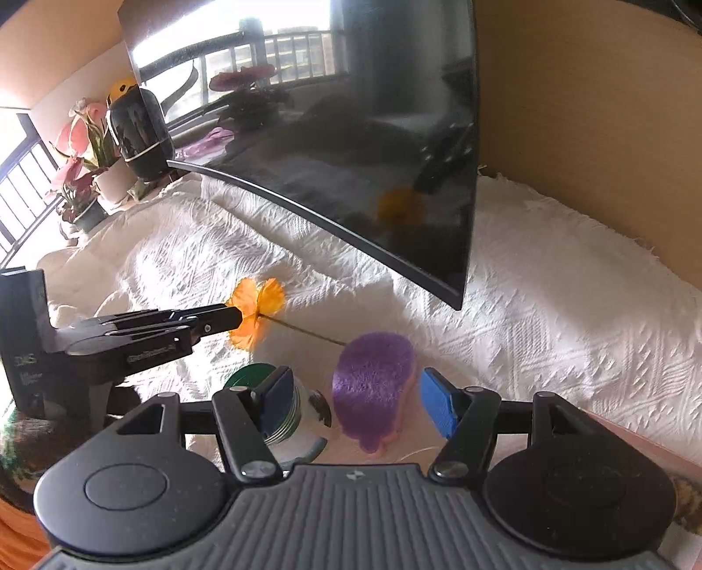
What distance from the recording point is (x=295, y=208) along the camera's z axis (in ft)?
1.119

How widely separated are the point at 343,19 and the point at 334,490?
0.210 m

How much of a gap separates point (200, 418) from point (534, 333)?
0.261 m

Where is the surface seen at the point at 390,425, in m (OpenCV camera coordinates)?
(0.028, 0.098, 0.230)

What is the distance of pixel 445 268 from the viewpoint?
8.45 inches

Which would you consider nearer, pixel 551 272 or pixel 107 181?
pixel 551 272

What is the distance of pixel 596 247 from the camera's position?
204 mm

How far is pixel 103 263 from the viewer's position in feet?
1.714

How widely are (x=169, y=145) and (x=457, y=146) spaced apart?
656 millimetres

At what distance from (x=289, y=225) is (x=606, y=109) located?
36.7cm

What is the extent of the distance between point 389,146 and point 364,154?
0.026m

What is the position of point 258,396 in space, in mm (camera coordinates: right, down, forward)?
(-29, 31, 92)

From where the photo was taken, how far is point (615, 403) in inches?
7.88

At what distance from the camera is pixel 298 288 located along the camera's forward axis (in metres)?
0.339

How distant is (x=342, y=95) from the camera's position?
0.183m

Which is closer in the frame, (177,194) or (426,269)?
(426,269)

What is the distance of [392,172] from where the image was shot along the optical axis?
19.8cm

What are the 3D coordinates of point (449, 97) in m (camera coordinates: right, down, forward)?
(0.046, -0.095, 0.133)

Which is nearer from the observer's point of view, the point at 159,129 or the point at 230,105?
the point at 230,105

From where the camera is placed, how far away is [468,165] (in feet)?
0.498

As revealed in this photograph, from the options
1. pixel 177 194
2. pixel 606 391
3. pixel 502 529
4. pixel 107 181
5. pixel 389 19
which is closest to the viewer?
pixel 502 529

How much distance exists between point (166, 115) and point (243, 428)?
0.642 meters

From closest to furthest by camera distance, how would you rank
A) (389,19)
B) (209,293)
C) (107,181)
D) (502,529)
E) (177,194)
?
(502,529) < (389,19) < (209,293) < (177,194) < (107,181)
